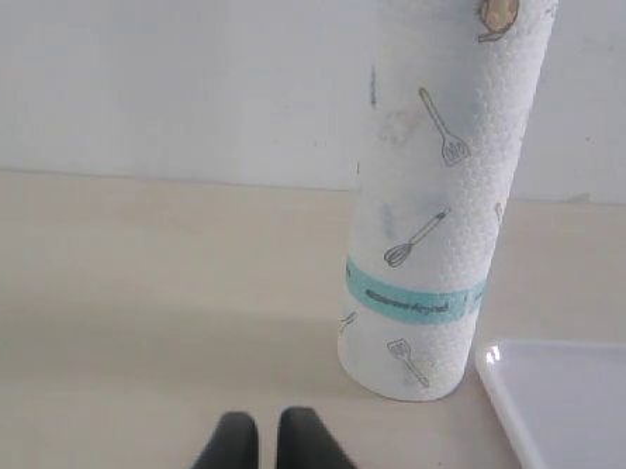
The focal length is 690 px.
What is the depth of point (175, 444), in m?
0.378
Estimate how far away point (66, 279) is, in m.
0.515
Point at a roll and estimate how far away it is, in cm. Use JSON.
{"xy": [456, 69], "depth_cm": 31.2}
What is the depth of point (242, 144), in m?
0.666
